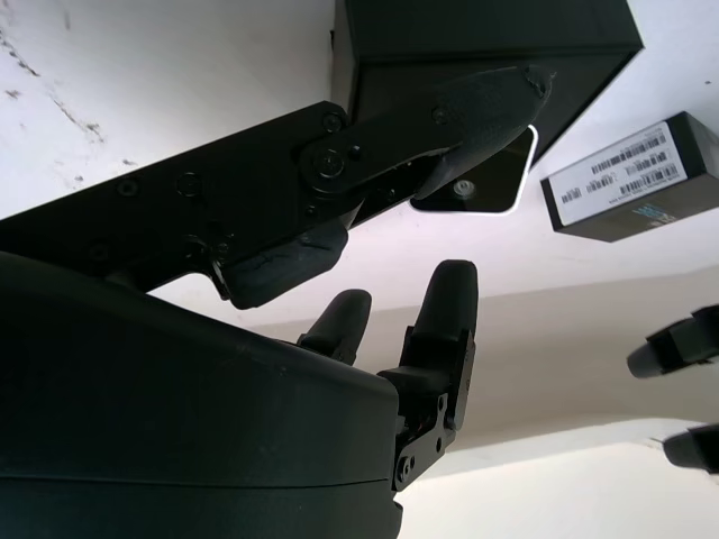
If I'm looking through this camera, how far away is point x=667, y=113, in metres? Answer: 0.245
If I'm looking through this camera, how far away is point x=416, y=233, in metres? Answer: 0.382
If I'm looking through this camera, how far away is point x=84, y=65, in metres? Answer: 0.156
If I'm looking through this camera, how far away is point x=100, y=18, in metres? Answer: 0.139
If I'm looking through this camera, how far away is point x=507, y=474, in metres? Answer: 0.848
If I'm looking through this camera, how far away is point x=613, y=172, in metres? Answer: 0.271
